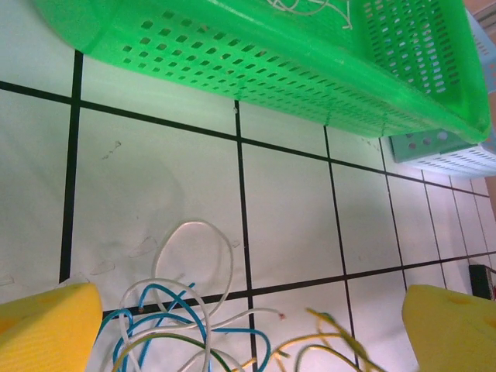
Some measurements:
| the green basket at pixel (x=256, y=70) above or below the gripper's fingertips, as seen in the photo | above |
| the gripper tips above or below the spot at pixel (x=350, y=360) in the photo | above |
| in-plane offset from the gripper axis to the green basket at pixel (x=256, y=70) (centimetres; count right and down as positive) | +0.3, -5.7 |
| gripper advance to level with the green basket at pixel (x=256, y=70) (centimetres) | 9.2 |
